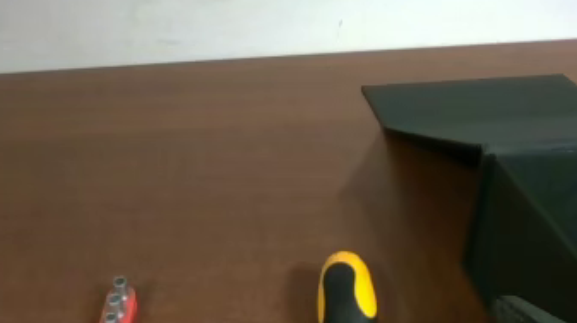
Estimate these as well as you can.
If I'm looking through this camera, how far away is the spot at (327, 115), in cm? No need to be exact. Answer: Maybe 51 cm.
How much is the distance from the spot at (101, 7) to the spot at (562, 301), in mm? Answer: I get 487 mm.
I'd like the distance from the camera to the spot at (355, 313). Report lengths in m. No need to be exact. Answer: Looks like 0.29 m.
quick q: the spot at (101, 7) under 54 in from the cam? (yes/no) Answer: Yes
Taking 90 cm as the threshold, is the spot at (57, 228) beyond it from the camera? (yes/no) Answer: No
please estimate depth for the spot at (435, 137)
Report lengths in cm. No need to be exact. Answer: I'd say 44 cm.
